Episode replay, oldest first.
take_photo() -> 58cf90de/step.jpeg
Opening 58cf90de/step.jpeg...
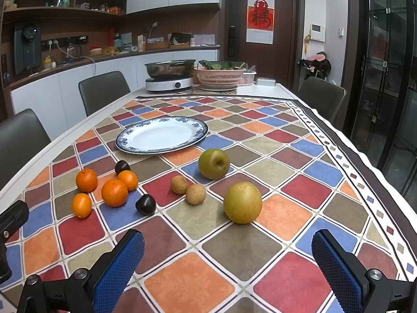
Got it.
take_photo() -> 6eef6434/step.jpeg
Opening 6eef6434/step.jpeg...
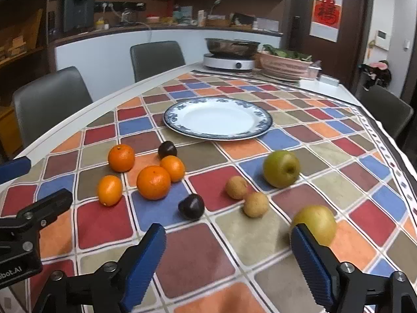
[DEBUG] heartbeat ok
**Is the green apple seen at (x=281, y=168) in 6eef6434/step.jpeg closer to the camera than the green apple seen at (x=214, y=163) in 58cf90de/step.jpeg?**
Yes

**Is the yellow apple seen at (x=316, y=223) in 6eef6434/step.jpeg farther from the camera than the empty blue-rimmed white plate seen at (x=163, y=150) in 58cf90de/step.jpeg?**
No

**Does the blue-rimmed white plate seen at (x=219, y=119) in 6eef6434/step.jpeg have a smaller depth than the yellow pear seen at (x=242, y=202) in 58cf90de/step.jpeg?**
No

